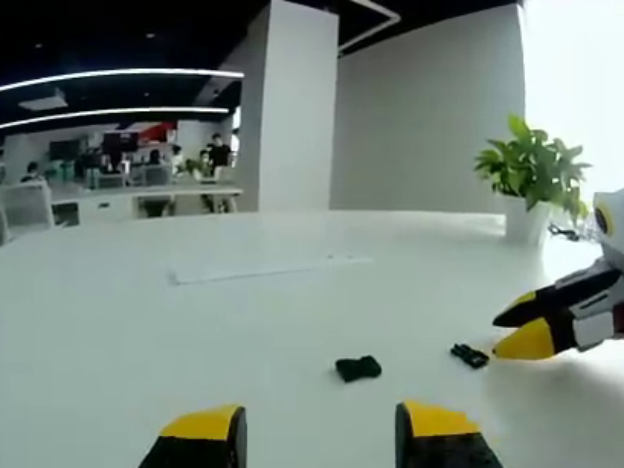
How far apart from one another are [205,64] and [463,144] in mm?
3757

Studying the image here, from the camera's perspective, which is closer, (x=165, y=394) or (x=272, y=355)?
(x=165, y=394)

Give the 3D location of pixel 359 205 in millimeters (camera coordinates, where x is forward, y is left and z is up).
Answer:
(3502, -514, 318)

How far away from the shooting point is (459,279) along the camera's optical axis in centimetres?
44.3

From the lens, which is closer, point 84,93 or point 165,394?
point 165,394

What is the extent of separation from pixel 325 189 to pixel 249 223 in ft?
7.141

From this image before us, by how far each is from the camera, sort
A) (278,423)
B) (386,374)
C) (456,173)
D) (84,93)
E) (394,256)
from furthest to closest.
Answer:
(84,93) > (456,173) > (394,256) > (386,374) > (278,423)

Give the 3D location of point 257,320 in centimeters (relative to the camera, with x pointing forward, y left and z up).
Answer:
(29.5, 5.2, -8.1)

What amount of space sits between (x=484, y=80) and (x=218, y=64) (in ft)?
12.041

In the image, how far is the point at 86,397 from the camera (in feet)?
0.511

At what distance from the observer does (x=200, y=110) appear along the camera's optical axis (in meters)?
5.152

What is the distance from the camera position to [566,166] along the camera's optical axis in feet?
2.219

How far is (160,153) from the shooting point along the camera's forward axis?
4129 mm

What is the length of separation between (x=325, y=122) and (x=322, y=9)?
3.799ft

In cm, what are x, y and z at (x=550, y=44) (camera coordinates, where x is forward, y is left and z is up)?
(164.8, -179.9, 149.6)

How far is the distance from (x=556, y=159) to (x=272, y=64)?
92.43 inches

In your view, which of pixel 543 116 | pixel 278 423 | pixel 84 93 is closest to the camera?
pixel 278 423

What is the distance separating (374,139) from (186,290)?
3148 millimetres

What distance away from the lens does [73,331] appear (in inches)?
9.14

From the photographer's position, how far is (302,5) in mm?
2391

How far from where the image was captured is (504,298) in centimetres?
36.8

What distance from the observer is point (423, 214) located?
1223 millimetres

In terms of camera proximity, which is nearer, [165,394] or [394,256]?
[165,394]
